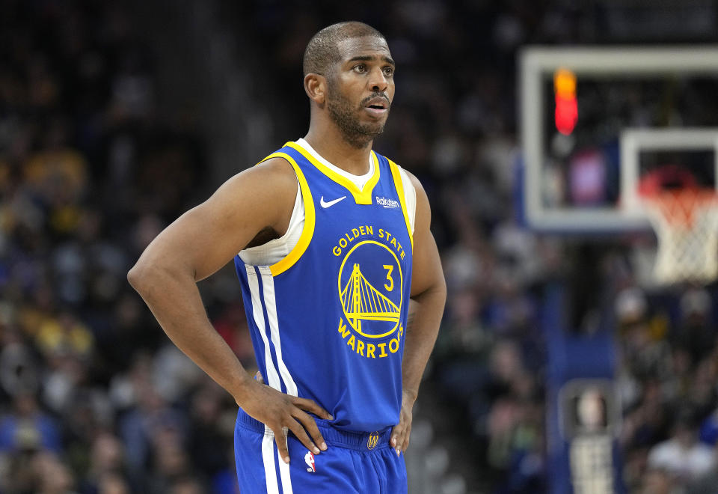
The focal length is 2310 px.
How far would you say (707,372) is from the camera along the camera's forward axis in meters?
23.2

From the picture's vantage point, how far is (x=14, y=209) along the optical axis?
2569 centimetres

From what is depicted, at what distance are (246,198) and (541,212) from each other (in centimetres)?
1086

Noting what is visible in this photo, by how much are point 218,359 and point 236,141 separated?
24415 mm

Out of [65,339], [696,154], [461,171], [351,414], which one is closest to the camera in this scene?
[351,414]

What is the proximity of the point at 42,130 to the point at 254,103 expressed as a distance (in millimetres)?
4787

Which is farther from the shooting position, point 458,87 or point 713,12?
point 458,87

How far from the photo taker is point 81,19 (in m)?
32.2

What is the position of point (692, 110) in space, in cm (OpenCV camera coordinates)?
(279, -114, 1931)

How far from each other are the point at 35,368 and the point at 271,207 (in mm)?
15136

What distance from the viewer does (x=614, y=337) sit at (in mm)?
21437

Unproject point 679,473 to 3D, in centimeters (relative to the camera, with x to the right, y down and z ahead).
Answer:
(295, 208, 2127)

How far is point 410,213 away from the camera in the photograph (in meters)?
8.55

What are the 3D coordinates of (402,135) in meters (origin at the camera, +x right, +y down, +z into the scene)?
(0.58, -1.48, 30.83)

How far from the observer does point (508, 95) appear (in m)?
33.4

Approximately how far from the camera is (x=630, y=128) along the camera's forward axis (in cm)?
1897

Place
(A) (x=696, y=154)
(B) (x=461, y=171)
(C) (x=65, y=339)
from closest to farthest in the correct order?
1. (A) (x=696, y=154)
2. (C) (x=65, y=339)
3. (B) (x=461, y=171)

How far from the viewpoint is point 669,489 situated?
20719 mm

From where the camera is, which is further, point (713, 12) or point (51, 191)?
point (51, 191)

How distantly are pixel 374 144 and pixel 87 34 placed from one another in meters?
4.52

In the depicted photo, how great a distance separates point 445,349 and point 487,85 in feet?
28.8

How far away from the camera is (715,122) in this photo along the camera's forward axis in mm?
18844

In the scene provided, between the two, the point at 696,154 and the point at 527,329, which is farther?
the point at 527,329
